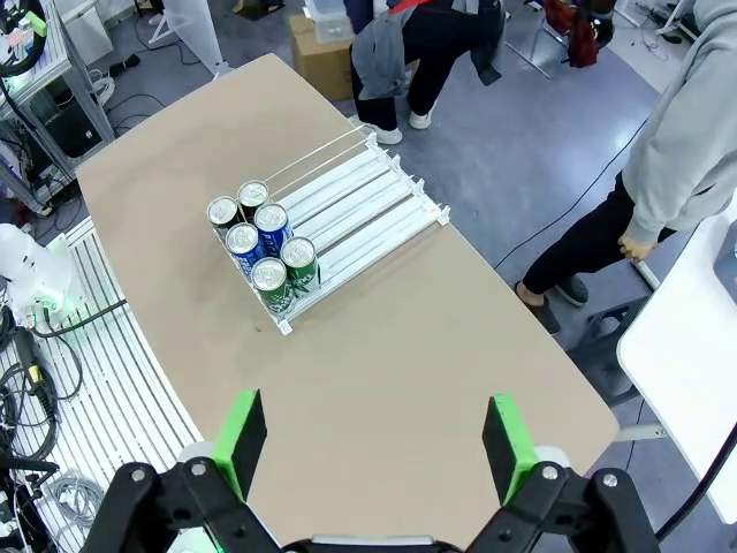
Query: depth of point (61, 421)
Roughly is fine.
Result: 73 cm
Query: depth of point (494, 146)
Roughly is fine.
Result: 198 cm
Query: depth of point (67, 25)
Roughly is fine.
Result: 175 cm
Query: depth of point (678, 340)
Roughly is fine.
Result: 72 cm
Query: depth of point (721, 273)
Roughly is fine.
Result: 77 cm
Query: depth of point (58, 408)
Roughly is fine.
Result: 74 cm
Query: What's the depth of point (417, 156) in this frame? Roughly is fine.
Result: 193 cm
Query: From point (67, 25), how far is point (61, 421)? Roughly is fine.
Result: 253 cm
